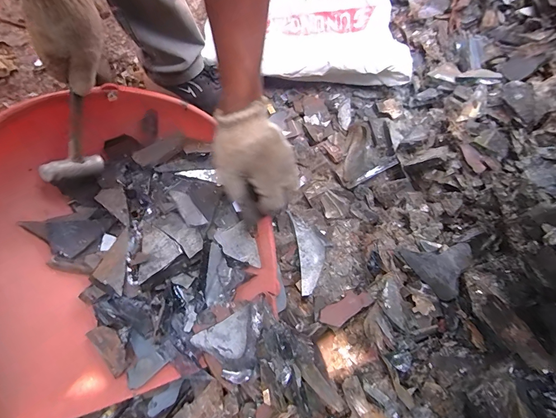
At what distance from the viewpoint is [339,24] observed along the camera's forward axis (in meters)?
0.663

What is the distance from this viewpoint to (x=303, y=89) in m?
0.732

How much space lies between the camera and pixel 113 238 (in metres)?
0.514

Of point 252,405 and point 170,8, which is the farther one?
point 170,8

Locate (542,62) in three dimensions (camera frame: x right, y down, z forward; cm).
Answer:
(43.6, -24.1, 55.1)

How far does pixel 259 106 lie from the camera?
394mm

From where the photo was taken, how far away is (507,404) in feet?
0.995

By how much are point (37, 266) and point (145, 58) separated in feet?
1.276

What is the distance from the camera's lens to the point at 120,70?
2.366 ft

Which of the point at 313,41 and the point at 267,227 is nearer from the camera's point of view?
the point at 267,227

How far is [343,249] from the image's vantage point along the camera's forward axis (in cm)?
55.7

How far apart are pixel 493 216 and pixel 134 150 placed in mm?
555

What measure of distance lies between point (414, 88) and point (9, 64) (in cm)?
80.2

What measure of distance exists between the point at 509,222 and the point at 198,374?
1.400ft

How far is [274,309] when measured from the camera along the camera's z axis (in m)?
0.496

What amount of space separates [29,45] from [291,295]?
721 millimetres

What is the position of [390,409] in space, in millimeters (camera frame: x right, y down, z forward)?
(124, 220, 369)

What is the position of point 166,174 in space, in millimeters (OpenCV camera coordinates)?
(-180, -56, 553)

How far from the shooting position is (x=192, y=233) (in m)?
0.517

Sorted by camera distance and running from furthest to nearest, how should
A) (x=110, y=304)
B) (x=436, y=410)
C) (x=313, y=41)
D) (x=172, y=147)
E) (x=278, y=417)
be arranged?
1. (x=313, y=41)
2. (x=172, y=147)
3. (x=110, y=304)
4. (x=278, y=417)
5. (x=436, y=410)

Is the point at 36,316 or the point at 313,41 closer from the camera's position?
the point at 36,316

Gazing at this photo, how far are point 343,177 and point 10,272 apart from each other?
519 mm

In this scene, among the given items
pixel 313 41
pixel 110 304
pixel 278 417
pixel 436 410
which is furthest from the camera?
pixel 313 41
